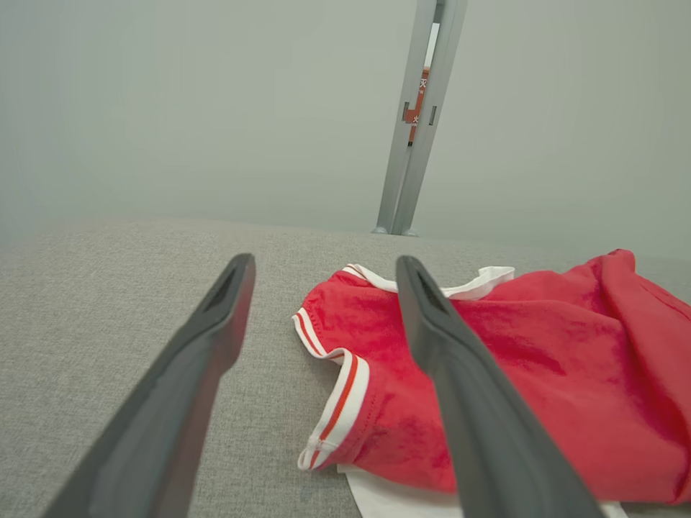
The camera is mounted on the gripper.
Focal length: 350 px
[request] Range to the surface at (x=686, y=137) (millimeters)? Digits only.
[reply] 733
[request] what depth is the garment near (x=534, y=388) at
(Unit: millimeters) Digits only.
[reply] 231
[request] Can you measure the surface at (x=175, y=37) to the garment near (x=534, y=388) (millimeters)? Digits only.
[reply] 693
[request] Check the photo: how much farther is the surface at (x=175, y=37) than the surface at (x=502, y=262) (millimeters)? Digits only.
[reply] 123
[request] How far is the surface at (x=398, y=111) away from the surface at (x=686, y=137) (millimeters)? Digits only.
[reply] 596
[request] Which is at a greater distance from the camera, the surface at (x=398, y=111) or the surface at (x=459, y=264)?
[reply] surface at (x=398, y=111)
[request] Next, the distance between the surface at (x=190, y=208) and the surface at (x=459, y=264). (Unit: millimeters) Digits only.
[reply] 559
